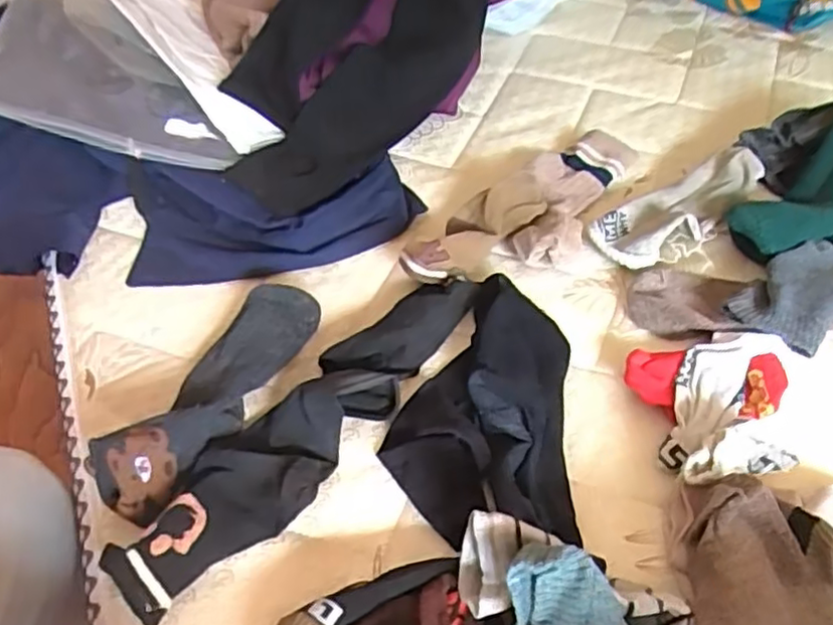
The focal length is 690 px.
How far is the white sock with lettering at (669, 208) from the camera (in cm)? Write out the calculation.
Endpoints: (599, 252), (762, 165)
Actual size ≈ 18.0 cm
Size in the image = √((762 − 599)² + (252 − 165)²) = 185 px
Depth = focal length × actual size / size in the image = 690 × 18.0 / 185 = 67.1 cm
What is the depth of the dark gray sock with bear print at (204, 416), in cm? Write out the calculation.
Endpoints: (304, 291), (103, 503)
Actual size ≈ 22.8 cm
Size in the image = √((304 − 103)² + (503 − 291)²) = 292 px
Depth = focal length × actual size / size in the image = 690 × 22.8 / 292 = 53.9 cm
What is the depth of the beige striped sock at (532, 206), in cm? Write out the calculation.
Endpoints: (418, 281), (628, 146)
Actual size ≈ 24.1 cm
Size in the image = √((628 − 418)² + (281 − 146)²) = 250 px
Depth = focal length × actual size / size in the image = 690 × 24.1 / 250 = 66.5 cm
